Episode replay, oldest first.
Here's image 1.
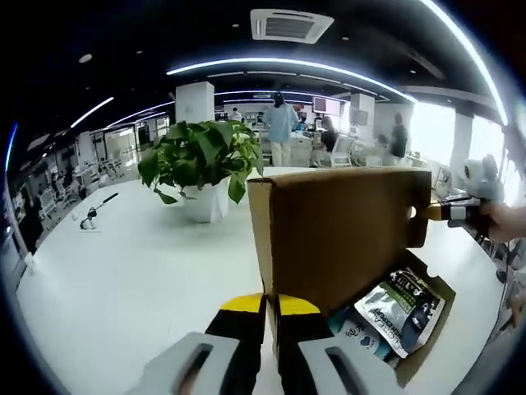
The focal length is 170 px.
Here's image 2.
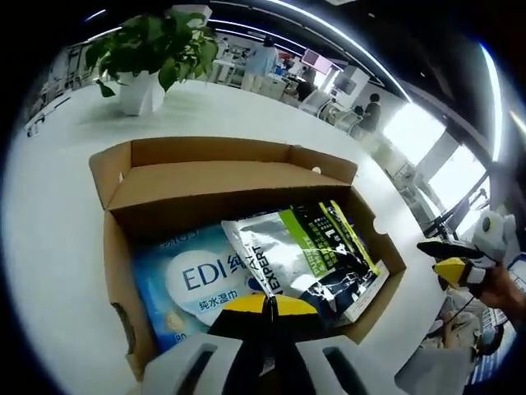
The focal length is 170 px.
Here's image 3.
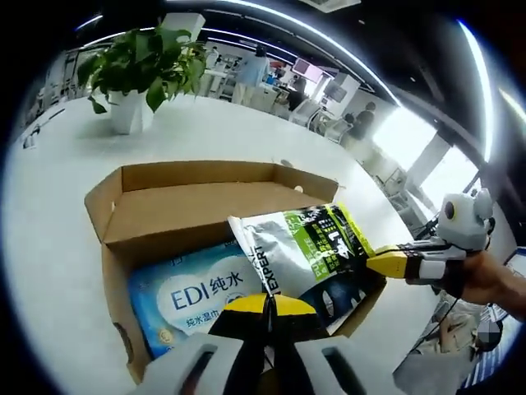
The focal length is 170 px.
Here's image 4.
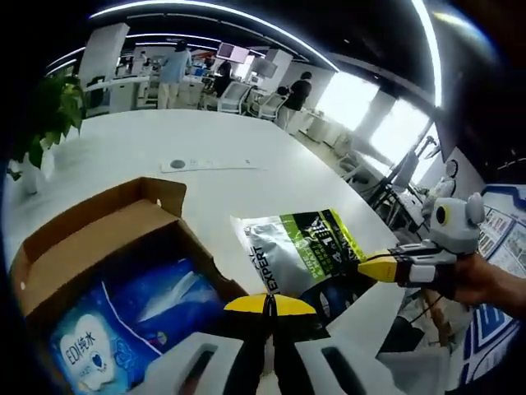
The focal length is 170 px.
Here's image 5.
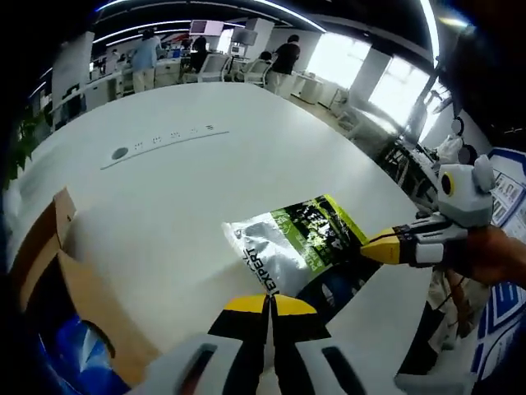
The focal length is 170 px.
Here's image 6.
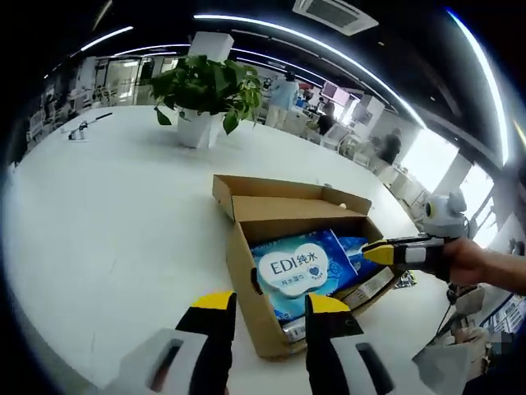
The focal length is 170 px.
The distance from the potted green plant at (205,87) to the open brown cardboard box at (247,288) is 43 centimeters.
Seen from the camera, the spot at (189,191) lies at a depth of 34 centimeters.
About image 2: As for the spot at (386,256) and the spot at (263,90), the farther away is the spot at (263,90).
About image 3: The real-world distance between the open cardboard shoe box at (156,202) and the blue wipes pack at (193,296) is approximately 12 centimeters.
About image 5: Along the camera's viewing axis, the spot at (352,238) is 17 centimeters out.
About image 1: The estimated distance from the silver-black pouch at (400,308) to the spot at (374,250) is 11 centimeters.
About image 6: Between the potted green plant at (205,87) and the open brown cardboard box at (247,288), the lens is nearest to the open brown cardboard box.
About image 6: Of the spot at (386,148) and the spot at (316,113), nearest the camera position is the spot at (386,148).
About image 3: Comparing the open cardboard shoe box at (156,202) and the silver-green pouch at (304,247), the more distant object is the open cardboard shoe box.
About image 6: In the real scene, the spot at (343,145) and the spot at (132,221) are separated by 351 centimeters, point to point.
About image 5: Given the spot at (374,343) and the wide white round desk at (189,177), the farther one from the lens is the wide white round desk at (189,177).
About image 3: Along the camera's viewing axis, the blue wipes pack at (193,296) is 14 centimeters out.
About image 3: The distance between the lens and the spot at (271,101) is 247 centimeters.
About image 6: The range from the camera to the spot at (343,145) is 300 centimeters.
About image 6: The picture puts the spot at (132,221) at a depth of 23 centimeters.
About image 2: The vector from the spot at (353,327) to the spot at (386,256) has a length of 12 centimeters.
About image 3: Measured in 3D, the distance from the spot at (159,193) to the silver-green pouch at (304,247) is 20 centimeters.
